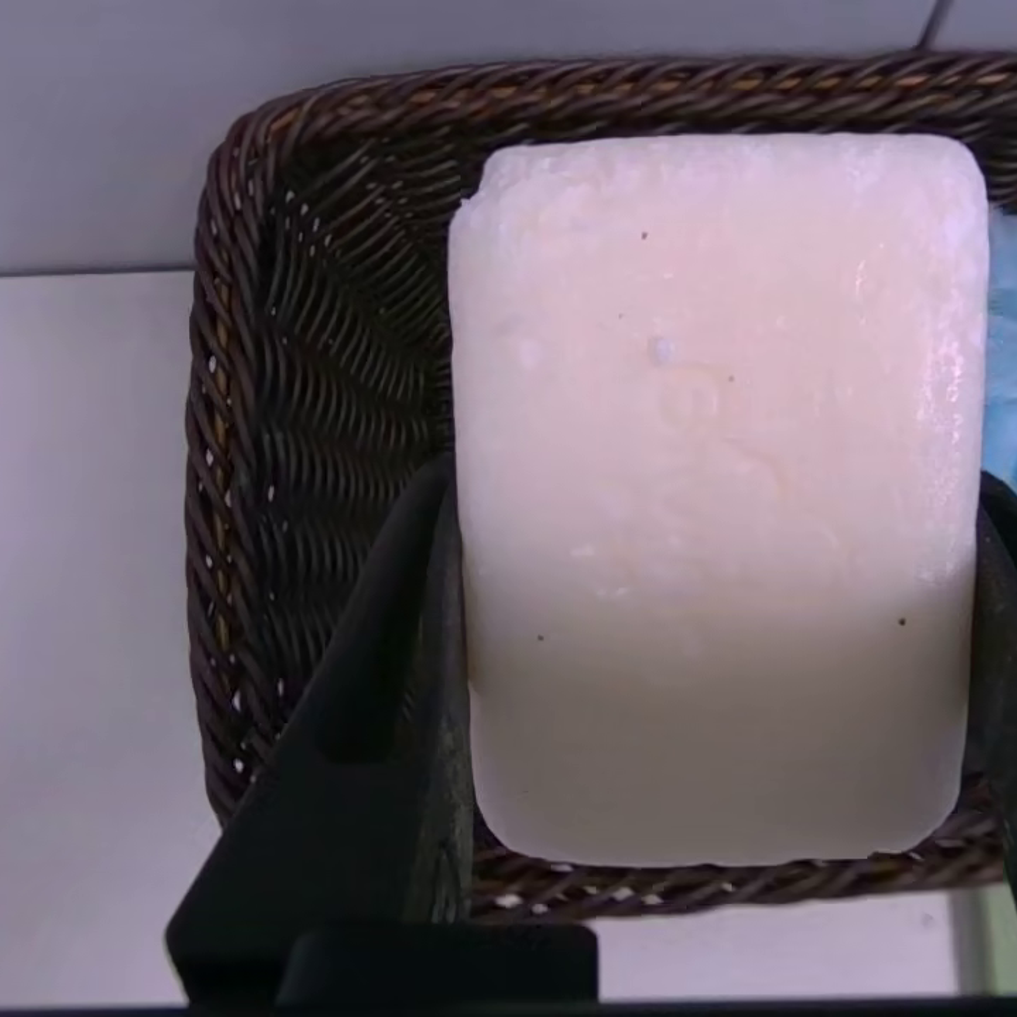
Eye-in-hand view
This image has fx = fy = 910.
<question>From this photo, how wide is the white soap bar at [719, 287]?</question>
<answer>Something like 2.5 in.</answer>
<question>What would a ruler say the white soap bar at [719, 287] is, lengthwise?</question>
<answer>Approximately 3.5 in.</answer>
